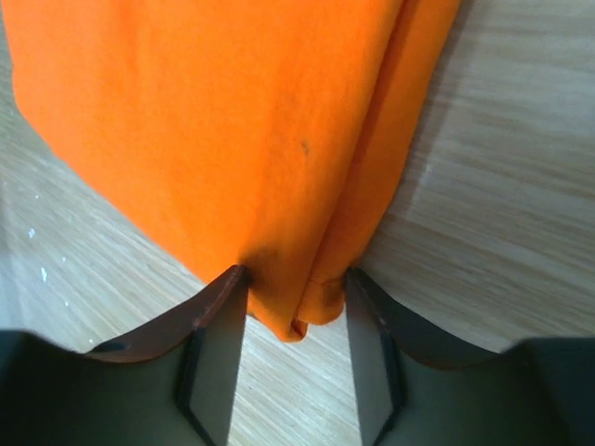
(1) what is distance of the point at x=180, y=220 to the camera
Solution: Looks like 20 centimeters.
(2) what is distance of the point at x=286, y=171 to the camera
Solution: Looks like 14 centimeters.
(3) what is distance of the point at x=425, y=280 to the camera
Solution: Looks like 13 centimeters.
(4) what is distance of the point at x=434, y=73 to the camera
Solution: Looks like 12 centimeters.
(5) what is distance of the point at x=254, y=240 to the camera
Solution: Looks like 16 centimeters.
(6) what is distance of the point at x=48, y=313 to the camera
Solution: Looks like 43 centimeters.
